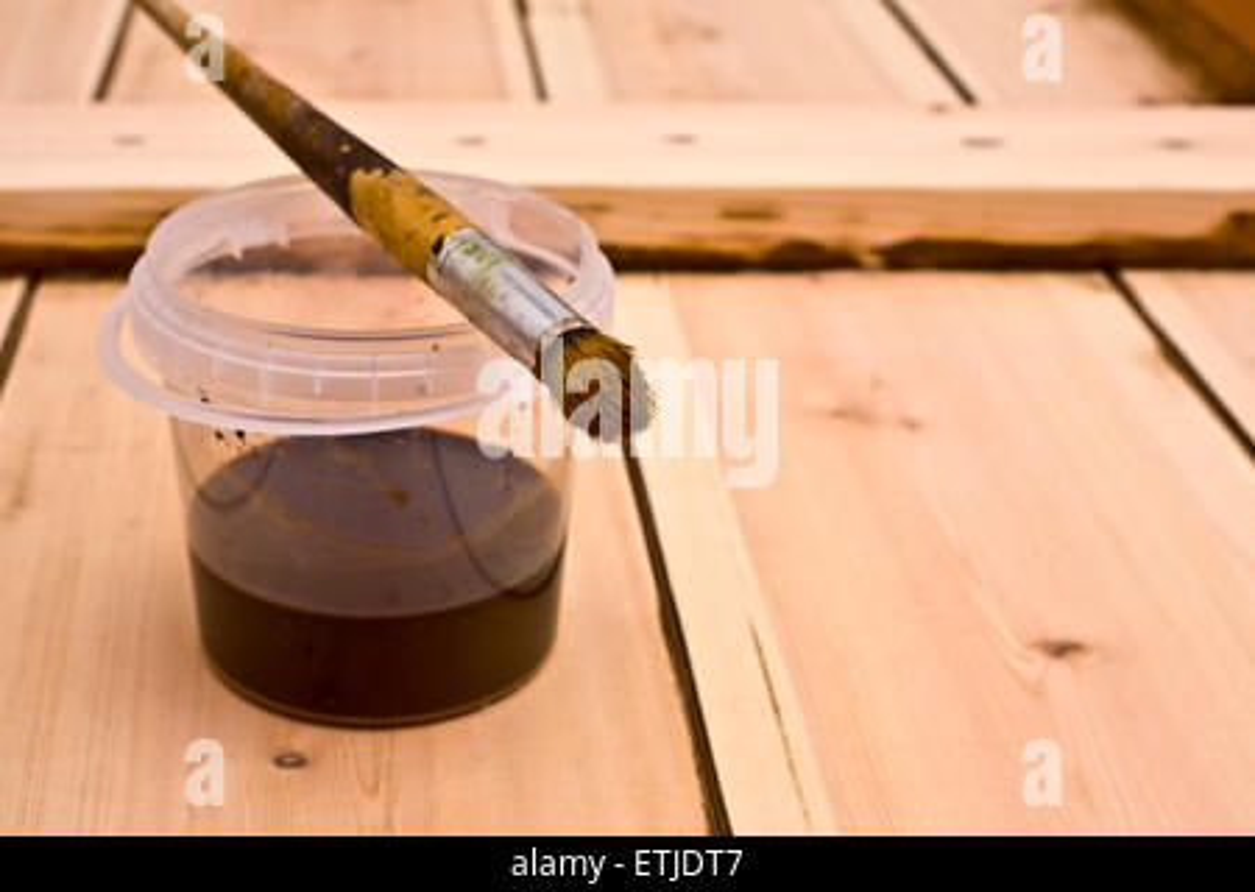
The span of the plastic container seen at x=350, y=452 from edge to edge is 10 cm.
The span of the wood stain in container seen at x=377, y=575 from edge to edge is 8 cm.
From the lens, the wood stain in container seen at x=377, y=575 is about 57 cm away.
